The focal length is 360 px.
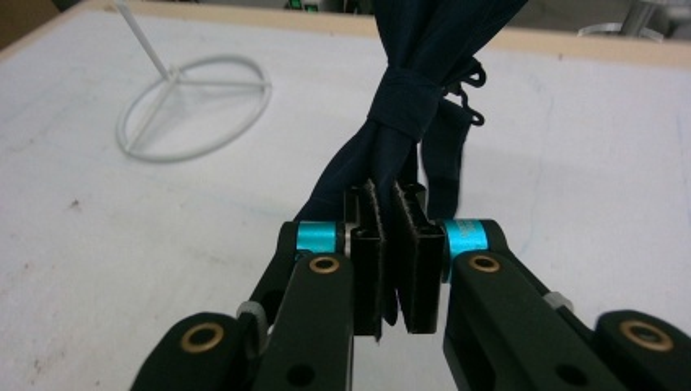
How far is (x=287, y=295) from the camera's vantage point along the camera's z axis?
0.202 feet

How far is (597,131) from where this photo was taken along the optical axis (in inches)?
8.96

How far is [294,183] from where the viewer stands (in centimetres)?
24.0

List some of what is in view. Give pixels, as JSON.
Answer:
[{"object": "tie", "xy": [408, 98]}]

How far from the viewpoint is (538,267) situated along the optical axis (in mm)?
180

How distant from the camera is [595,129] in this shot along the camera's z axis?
0.751 ft

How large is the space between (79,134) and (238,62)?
15.6 cm

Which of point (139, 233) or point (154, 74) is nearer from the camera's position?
point (139, 233)

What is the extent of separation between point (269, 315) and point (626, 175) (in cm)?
22.6

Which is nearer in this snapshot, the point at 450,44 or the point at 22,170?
the point at 450,44

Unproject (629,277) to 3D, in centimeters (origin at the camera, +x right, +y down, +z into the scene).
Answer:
(13.8, 4.0, 17.1)

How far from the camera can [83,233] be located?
0.240 metres

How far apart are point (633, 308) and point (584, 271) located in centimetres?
2.4

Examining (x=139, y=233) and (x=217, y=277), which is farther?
(x=139, y=233)

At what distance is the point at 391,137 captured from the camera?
0.086m

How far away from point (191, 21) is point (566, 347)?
48.2 cm

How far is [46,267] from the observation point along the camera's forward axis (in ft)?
0.746

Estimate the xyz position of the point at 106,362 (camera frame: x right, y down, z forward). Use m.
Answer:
(-0.125, 0.088, 0.184)
